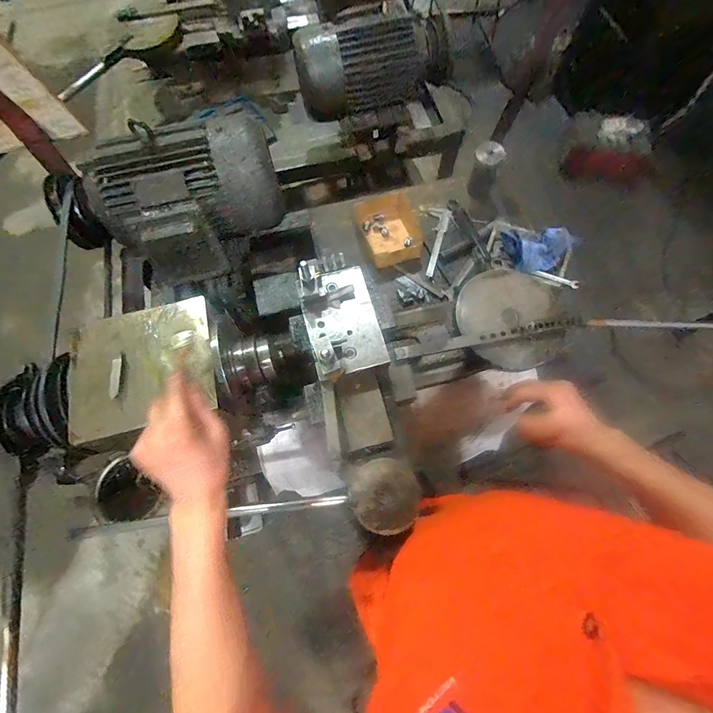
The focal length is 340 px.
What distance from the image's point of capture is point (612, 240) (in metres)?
1.472

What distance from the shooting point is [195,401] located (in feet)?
1.084

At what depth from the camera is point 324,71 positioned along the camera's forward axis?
0.734 meters

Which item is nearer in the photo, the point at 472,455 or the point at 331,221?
the point at 331,221

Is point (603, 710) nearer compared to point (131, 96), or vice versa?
point (603, 710)

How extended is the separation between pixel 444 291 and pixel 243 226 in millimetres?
441

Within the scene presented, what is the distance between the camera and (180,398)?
1.036 feet

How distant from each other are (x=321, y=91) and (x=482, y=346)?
66.1cm

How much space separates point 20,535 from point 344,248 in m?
0.736

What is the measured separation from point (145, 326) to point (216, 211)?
262 mm

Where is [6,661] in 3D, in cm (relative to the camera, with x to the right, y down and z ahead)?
(-40.6, 35.4, 39.8)

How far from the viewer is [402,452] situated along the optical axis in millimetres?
548

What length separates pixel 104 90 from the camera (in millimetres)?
1007

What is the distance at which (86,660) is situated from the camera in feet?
3.605

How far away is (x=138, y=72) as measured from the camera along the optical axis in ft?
3.388

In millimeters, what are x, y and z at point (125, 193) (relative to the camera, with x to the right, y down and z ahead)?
(-371, -262, 553)

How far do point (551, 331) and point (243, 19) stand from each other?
991mm

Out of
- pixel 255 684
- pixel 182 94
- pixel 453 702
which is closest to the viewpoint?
pixel 453 702

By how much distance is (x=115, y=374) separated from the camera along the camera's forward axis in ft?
1.351

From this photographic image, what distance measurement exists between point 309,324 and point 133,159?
15.10 inches

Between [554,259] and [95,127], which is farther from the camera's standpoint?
[95,127]

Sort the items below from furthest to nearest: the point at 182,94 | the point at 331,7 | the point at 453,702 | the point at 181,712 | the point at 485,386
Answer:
the point at 182,94
the point at 331,7
the point at 485,386
the point at 181,712
the point at 453,702

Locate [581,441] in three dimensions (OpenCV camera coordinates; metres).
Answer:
(0.264, 0.099, 0.403)
